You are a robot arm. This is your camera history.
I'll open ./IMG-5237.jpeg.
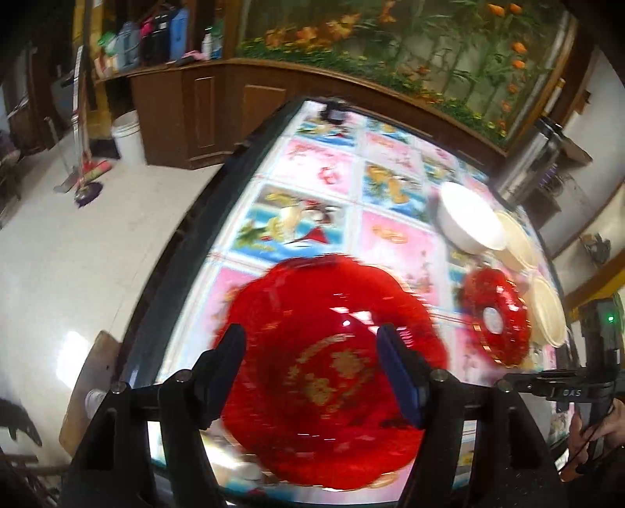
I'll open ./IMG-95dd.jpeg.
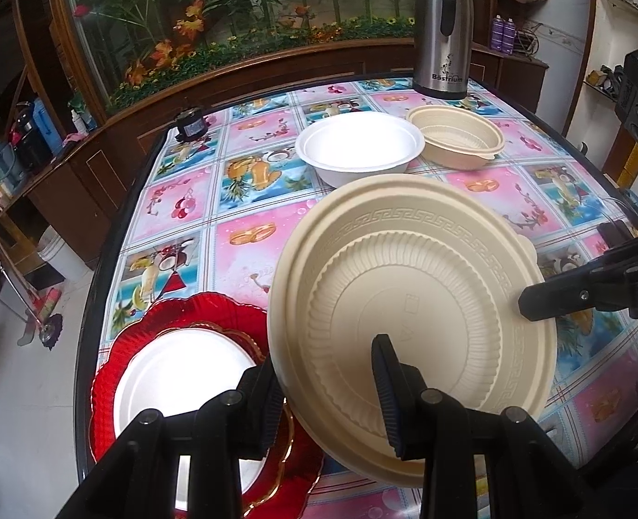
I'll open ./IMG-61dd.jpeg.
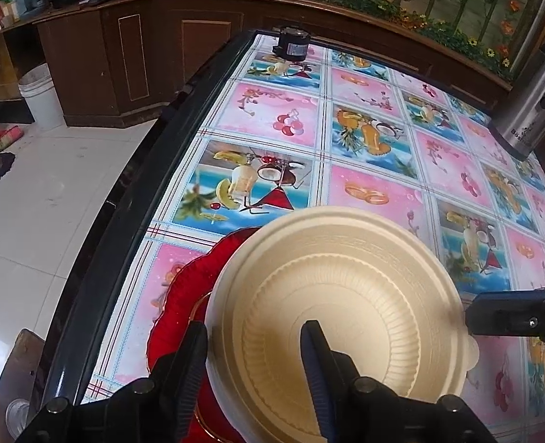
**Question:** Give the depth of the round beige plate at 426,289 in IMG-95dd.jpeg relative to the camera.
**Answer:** ~156 mm.

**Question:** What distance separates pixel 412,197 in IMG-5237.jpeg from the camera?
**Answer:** ~391 mm.

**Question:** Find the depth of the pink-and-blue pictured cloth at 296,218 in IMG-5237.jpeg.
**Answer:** ~303 mm.

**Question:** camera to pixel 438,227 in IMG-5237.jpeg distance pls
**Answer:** ~361 mm.

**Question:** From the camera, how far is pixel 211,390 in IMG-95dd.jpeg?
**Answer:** ~174 mm.

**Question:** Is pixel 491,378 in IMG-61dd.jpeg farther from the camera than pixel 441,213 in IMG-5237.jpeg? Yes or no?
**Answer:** No.

